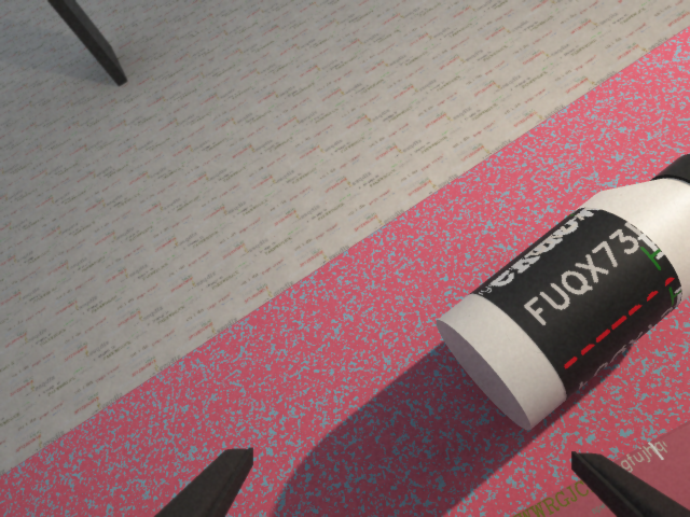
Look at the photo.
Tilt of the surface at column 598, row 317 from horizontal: 38 degrees
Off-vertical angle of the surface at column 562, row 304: 76 degrees
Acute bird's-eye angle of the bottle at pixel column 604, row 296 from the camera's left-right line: 34 degrees
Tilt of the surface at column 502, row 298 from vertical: 70 degrees
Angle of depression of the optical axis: 55 degrees
